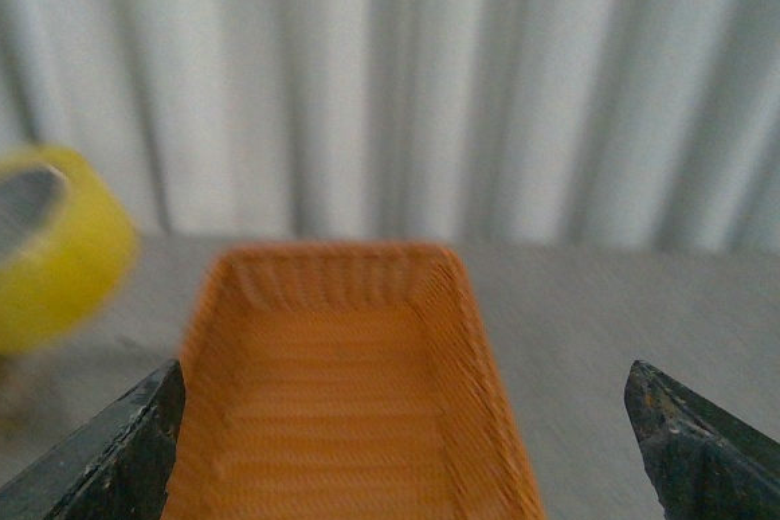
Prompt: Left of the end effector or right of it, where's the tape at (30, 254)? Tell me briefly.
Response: Left!

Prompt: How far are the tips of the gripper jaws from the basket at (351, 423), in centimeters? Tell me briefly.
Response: Looks like 31.2 cm.

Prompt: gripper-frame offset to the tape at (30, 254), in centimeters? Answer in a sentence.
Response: It's 16.2 cm to the left, 5.8 cm down and 14.4 cm forward.

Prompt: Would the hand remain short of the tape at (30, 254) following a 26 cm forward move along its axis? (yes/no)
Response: no

